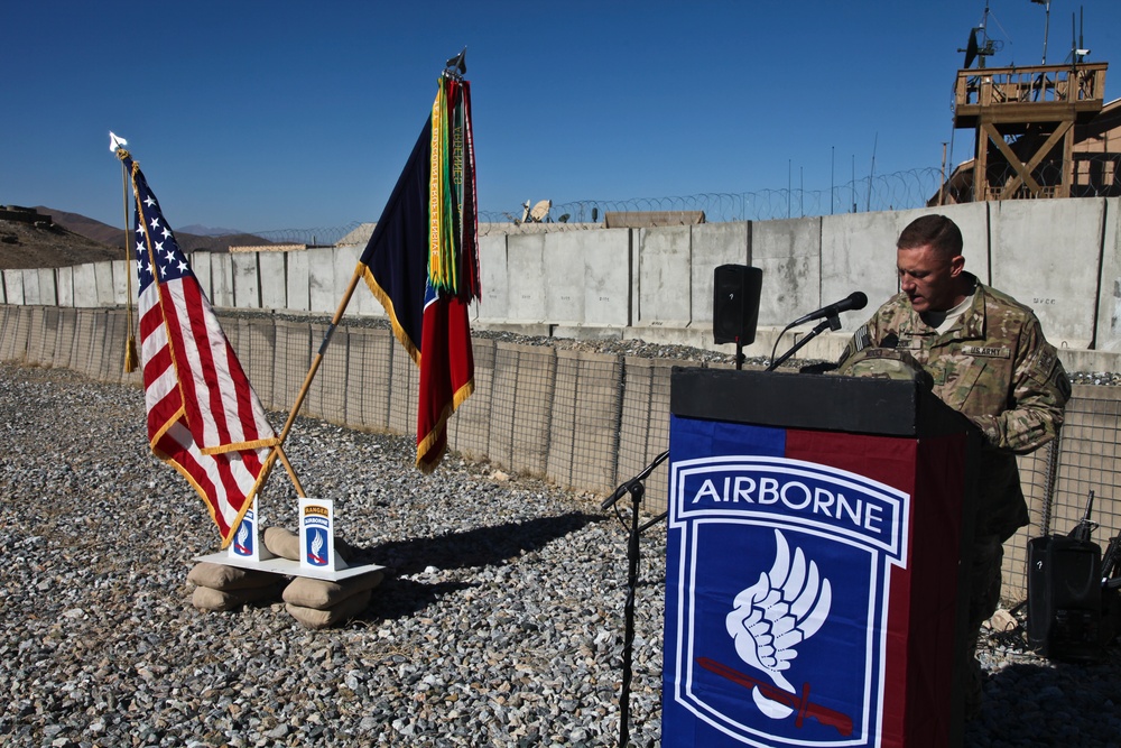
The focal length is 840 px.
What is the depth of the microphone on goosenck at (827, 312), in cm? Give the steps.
Opposite edges: (786, 328), (864, 292)
True size ≈ 29.2 cm
Size in the image = √((864 - 786)² + (328 - 292)²) = 86 px
Depth = focal length × true size / size in the image = 840 × 29.2 / 86 = 285.2 cm
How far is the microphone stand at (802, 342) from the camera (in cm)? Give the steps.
Opposite edges: (765, 369), (839, 322)
True size ≈ 30.2 cm
Size in the image = √((839 - 765)² + (369 - 322)²) = 88 px
Depth = focal length × true size / size in the image = 840 × 30.2 / 88 = 288.3 cm
